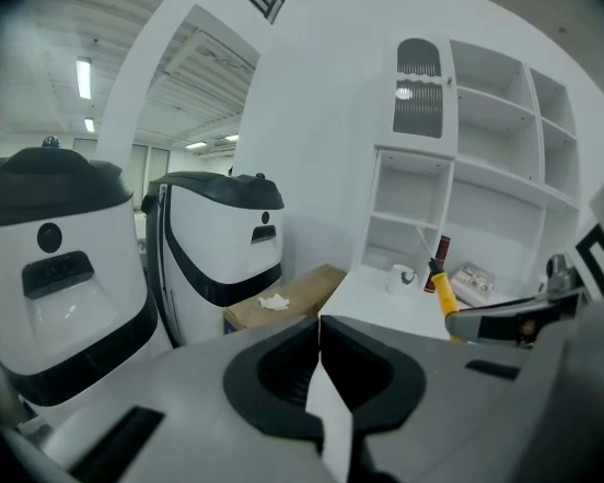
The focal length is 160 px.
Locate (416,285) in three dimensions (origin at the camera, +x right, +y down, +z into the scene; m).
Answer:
(0.470, 0.191, 0.584)

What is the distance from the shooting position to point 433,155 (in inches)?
17.46

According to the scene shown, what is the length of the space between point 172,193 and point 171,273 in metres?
0.317

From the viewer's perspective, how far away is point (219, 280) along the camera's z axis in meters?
0.585

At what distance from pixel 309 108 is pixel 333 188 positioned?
1.929 ft

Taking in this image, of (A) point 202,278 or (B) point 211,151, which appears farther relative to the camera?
(B) point 211,151

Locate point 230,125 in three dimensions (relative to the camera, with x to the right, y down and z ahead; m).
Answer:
(-1.601, -2.482, 2.993)

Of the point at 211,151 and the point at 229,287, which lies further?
the point at 211,151

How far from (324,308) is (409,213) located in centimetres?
65.0

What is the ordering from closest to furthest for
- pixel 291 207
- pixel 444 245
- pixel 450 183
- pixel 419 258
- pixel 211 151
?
pixel 450 183, pixel 444 245, pixel 419 258, pixel 291 207, pixel 211 151

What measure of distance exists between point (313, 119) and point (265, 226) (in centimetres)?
77.2

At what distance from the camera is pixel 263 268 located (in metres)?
0.776

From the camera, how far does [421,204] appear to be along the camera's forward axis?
0.681 metres

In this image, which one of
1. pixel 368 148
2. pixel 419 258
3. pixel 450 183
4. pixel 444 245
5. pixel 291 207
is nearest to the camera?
pixel 450 183

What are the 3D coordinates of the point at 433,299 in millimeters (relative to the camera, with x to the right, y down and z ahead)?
(477, 223, 482)

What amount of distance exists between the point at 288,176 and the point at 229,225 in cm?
64.4

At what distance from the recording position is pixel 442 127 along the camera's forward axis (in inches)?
15.45

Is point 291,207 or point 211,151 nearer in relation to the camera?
point 291,207

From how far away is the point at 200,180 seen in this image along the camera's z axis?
21.07 inches

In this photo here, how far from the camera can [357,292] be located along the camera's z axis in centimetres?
51.0

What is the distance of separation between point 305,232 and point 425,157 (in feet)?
2.505

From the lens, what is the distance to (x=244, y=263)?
2.145ft

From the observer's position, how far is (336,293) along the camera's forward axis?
1.631 feet
